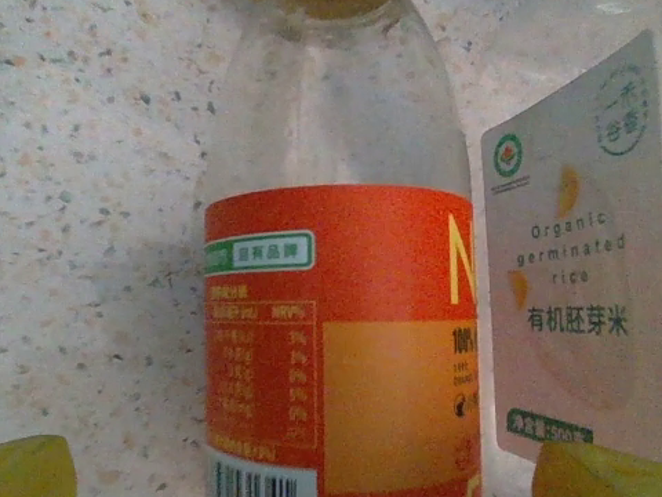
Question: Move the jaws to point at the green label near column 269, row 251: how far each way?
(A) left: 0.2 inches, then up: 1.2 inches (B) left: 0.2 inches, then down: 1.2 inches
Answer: (A)

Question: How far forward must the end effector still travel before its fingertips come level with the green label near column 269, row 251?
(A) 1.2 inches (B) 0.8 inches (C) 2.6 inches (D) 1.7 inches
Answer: (B)

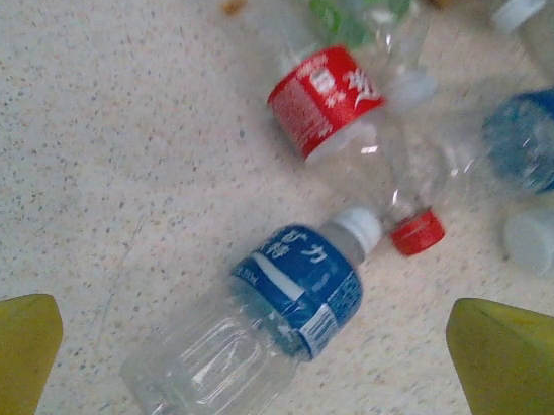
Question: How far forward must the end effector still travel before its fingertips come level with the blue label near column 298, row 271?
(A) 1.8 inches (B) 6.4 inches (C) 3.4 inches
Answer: (C)

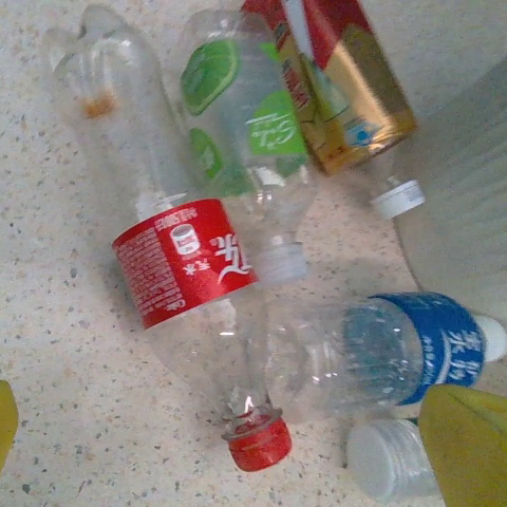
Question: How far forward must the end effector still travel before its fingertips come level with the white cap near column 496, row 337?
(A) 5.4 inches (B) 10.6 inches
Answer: (A)

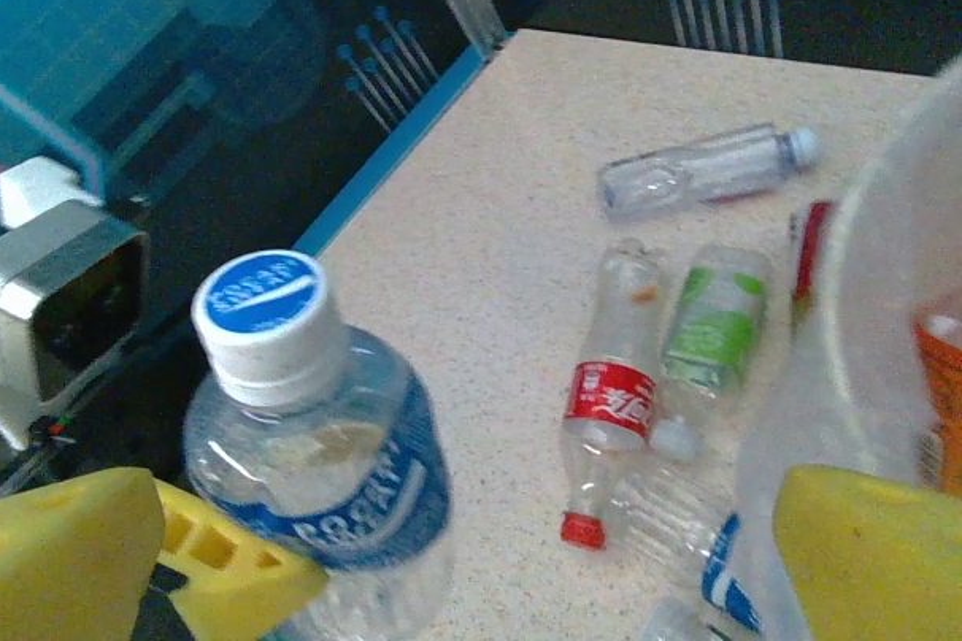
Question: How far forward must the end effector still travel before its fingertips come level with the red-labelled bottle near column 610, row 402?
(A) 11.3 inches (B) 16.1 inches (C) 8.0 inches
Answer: (A)

